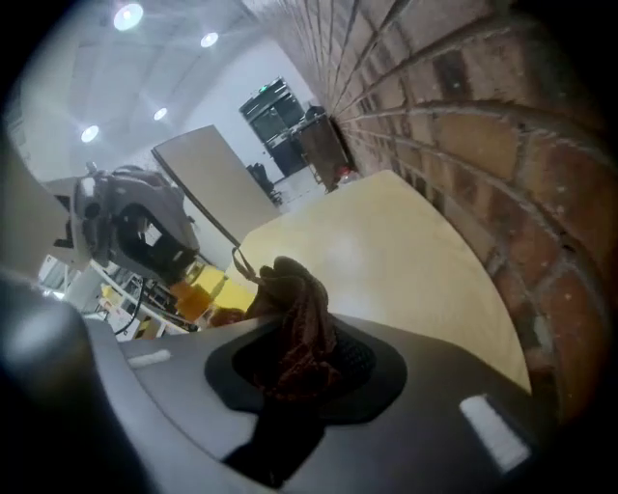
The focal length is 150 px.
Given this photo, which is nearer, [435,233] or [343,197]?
[435,233]

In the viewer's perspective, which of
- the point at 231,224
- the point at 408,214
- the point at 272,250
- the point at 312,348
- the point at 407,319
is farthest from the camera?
the point at 231,224

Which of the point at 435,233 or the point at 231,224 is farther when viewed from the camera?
the point at 231,224

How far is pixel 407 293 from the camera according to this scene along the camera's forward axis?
6.18 inches

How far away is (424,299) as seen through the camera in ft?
0.46

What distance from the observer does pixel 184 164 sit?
113.8 centimetres

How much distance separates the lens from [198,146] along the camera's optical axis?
49.47 inches

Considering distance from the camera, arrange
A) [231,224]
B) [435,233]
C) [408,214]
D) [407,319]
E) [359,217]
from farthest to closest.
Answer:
[231,224] > [359,217] > [408,214] > [435,233] > [407,319]

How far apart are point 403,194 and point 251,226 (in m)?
1.77

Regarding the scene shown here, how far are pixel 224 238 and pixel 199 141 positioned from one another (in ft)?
4.01

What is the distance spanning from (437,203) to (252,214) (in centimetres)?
189.3

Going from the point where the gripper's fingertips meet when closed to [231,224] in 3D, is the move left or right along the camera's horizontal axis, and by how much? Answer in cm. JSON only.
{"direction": "left", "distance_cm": 90.3}

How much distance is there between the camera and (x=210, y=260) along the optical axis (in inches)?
77.57

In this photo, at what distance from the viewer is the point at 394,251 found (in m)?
0.21

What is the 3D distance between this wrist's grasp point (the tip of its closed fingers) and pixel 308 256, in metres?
0.20

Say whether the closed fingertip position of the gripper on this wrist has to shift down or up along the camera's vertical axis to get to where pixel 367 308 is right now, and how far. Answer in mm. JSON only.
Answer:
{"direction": "down", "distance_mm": 34}

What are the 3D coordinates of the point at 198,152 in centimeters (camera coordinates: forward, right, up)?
(126.0, -126.3, 100.9)

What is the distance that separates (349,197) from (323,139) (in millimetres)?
1533

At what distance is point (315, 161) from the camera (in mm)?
1704

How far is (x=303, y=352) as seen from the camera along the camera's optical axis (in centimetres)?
6.7

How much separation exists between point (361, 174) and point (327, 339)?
1569mm

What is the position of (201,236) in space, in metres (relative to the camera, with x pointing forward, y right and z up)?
(1.602, -1.378, 0.062)

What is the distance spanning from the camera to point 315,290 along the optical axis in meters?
0.10

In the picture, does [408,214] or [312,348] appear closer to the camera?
[312,348]

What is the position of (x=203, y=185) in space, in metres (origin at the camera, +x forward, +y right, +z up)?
(1.308, -1.147, 0.604)

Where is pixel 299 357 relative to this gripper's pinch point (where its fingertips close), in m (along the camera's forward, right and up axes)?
(-0.042, 0.002, -0.008)

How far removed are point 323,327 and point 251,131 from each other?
17.781ft
